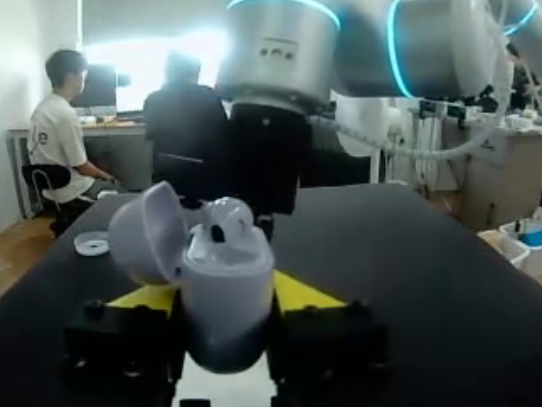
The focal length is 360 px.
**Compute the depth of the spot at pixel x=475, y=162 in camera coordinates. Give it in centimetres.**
Roughly 187.8 cm.

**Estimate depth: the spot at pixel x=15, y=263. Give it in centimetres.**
Roughly 164.1 cm.

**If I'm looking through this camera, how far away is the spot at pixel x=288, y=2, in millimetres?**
Roughly 229 mm.

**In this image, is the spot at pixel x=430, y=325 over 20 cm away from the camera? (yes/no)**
Yes.

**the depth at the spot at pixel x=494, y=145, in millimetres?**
Roughly 1670 mm.

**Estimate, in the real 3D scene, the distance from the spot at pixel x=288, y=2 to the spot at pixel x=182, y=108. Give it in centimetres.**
Roughly 164.9 cm.

